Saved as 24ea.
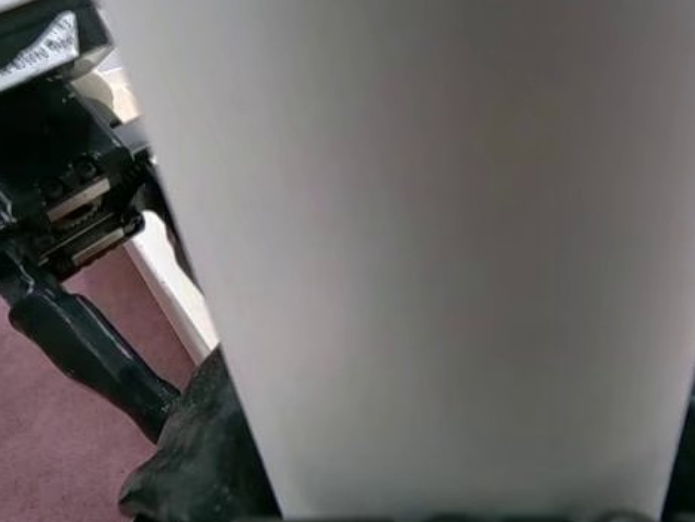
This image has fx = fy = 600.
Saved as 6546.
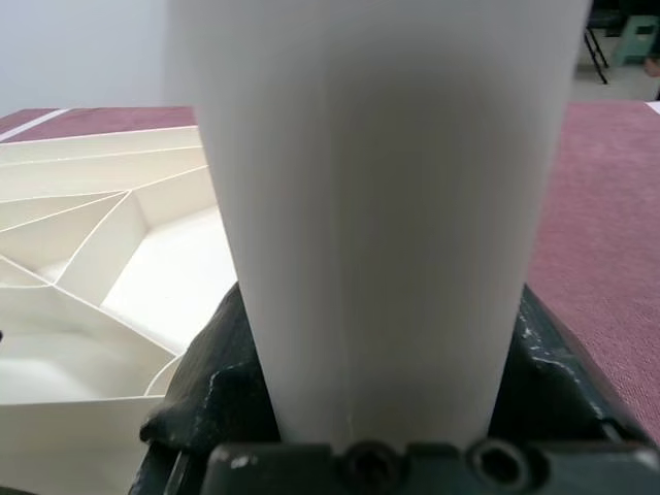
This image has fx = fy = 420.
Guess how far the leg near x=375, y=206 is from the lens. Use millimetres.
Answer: 62 mm
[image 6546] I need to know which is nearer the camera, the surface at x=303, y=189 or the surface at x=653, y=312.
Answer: the surface at x=303, y=189
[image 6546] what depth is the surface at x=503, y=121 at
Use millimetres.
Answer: 59 mm
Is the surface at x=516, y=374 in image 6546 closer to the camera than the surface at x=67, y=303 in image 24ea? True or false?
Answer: true
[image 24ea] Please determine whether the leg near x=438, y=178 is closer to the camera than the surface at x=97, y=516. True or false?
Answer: true
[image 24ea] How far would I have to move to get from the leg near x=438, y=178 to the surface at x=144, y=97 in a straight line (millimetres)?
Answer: 34 mm
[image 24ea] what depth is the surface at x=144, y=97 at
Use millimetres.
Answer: 65 mm
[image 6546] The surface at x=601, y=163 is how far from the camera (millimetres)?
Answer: 369 mm
